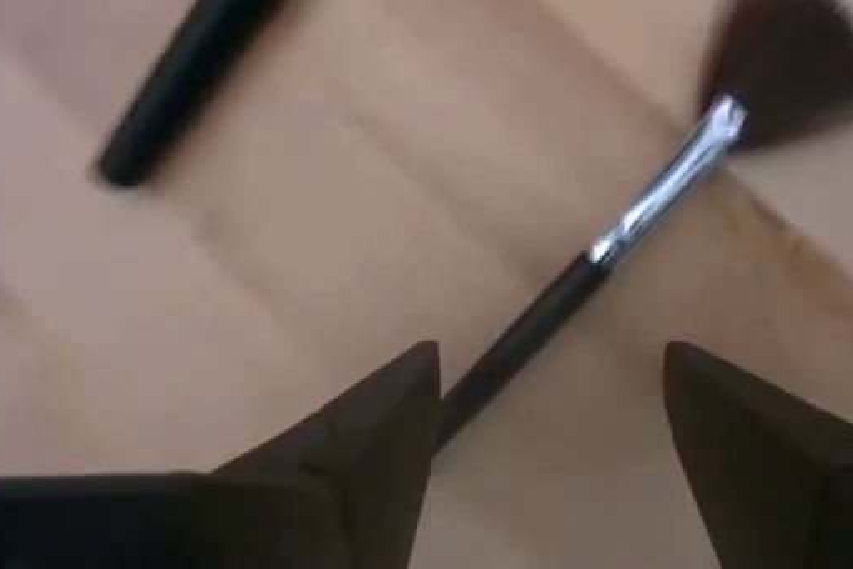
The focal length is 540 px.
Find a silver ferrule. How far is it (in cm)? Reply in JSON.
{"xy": [715, 137], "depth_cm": 10.8}
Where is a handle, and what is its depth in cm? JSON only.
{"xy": [208, 30], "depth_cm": 12.1}
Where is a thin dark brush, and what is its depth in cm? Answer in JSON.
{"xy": [797, 62], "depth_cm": 10.8}
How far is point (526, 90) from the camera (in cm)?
11.7
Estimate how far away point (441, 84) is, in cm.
12.0
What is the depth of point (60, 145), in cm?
13.6
